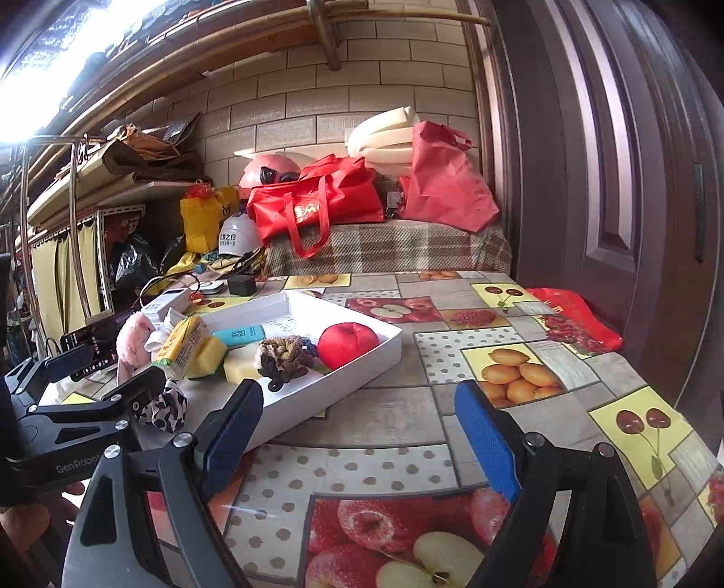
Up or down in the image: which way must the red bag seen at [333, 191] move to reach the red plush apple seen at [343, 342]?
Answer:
down
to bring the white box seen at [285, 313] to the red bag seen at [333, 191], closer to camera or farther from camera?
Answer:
farther
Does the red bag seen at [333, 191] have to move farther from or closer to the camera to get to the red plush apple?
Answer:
closer
